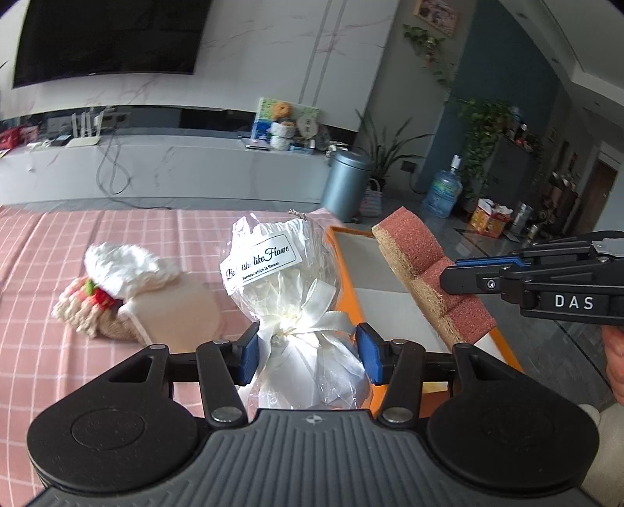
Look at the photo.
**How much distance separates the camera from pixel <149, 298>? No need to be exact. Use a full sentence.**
The z-distance from the camera to pixel <149, 298> is 29 centimetres.

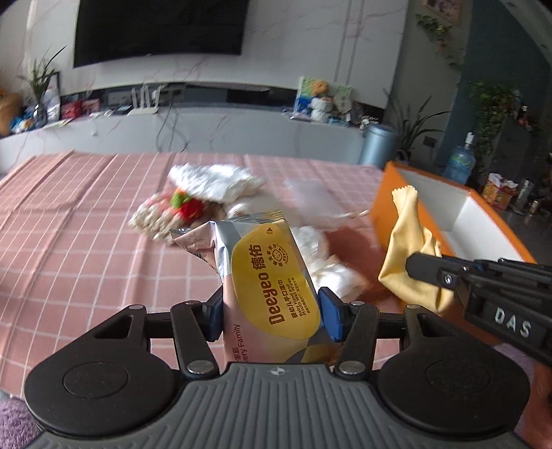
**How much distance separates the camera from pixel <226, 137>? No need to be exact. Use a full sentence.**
The z-distance from the camera to pixel <226, 137> is 155 centimetres.

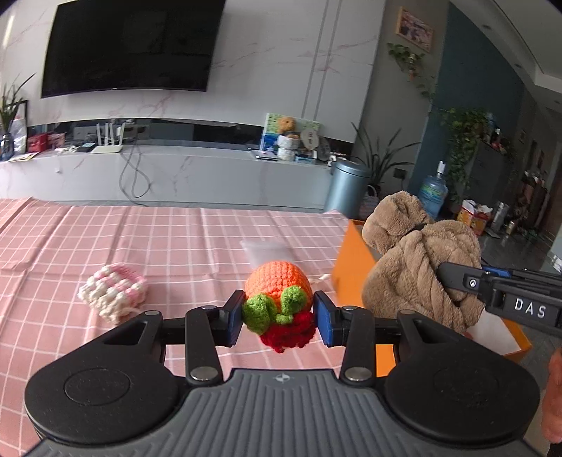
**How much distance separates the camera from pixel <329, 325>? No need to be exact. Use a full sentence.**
The z-distance from the camera to pixel <329, 325> is 10 centimetres.

